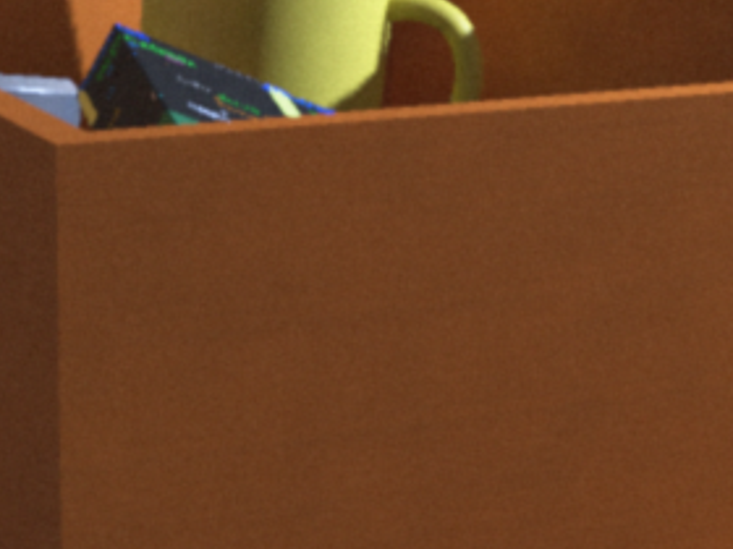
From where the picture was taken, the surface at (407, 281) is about 56.5 centimeters away.
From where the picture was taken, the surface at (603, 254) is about 58.9 centimeters away.
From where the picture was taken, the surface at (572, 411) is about 59.6 centimeters away.
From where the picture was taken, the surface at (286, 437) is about 56.0 centimeters away.
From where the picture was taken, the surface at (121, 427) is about 53.9 centimeters away.
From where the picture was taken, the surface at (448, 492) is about 58.5 centimeters away.
